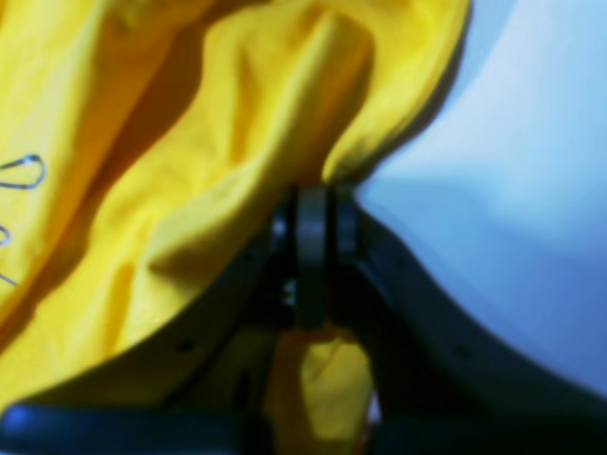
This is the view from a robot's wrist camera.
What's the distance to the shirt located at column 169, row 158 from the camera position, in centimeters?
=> 13.8 centimeters
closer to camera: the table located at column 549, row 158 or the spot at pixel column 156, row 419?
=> The spot at pixel column 156, row 419
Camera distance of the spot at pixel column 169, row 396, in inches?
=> 1.9 inches
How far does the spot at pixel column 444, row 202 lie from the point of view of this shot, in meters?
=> 0.110 meters
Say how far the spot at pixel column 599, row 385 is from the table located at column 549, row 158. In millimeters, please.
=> 67 millimeters
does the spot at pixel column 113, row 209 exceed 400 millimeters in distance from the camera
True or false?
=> False
